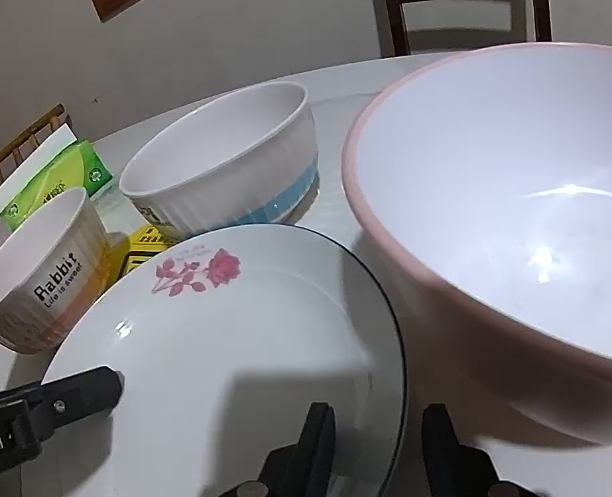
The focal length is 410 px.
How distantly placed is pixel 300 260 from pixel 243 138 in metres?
0.130

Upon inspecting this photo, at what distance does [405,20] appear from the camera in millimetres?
868

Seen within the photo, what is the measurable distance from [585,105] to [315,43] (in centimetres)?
97.3

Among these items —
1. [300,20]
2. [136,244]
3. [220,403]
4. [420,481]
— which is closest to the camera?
[420,481]

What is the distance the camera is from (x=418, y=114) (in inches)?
4.72

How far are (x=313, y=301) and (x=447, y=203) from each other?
6.4cm

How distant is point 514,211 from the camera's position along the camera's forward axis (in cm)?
14.3

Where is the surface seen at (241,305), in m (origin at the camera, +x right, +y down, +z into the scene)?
(-0.029, 0.025, 0.179)

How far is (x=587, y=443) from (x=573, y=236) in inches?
3.35

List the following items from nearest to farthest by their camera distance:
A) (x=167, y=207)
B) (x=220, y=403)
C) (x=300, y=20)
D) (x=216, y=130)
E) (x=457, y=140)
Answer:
(x=457, y=140), (x=220, y=403), (x=167, y=207), (x=216, y=130), (x=300, y=20)

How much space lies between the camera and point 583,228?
0.455 ft

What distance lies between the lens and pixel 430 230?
0.124 metres

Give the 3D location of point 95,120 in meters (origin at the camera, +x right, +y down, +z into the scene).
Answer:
(-0.781, -0.482, 1.298)

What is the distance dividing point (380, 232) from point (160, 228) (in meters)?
0.163

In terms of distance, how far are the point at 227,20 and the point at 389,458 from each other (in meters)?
1.140

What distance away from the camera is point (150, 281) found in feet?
0.636

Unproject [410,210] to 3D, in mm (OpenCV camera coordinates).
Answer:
(30, -11, 115)

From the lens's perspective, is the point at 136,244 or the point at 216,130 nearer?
the point at 216,130

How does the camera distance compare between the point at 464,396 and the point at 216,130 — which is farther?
the point at 216,130

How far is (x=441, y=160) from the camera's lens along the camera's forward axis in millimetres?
127

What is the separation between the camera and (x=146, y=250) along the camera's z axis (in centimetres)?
27.1

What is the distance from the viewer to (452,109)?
0.415 feet
